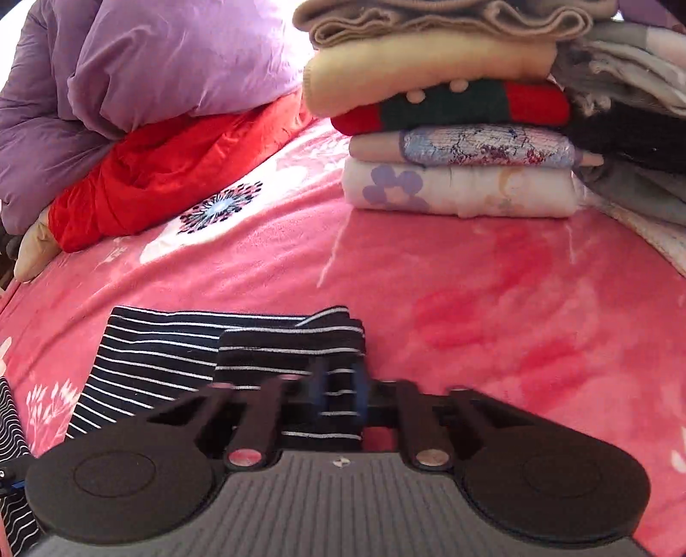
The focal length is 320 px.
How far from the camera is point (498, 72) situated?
0.16 meters

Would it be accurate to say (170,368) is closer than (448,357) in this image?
No

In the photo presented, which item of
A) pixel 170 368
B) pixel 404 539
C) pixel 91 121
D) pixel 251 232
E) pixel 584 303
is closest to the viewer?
pixel 404 539

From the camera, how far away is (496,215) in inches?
8.96

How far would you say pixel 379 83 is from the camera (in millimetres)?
186

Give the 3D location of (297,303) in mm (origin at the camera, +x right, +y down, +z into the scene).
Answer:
(-31, 11, 222)

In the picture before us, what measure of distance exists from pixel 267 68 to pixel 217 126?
12.4cm

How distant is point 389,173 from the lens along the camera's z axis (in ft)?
0.81

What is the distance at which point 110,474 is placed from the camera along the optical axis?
0.04 m

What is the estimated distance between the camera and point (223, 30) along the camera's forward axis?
0.31 metres

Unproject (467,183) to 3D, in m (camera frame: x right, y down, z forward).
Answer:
(0.098, -0.081, 0.224)

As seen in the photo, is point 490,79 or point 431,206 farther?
point 431,206

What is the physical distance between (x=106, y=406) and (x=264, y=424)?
0.21 meters

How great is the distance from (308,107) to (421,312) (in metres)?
0.16

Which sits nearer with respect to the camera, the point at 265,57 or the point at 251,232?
the point at 251,232

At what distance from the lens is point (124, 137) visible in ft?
1.29

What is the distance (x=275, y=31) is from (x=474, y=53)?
1.304 feet

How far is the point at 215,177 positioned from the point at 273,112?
0.15m

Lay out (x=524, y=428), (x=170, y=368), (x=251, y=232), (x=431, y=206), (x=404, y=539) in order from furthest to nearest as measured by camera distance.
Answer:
(x=251, y=232) > (x=431, y=206) > (x=170, y=368) > (x=524, y=428) > (x=404, y=539)

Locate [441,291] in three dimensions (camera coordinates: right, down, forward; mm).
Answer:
(64, 2, 197)

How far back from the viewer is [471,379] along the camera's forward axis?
152 millimetres

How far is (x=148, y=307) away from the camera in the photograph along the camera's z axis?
0.878ft

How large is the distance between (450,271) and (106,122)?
0.55 metres
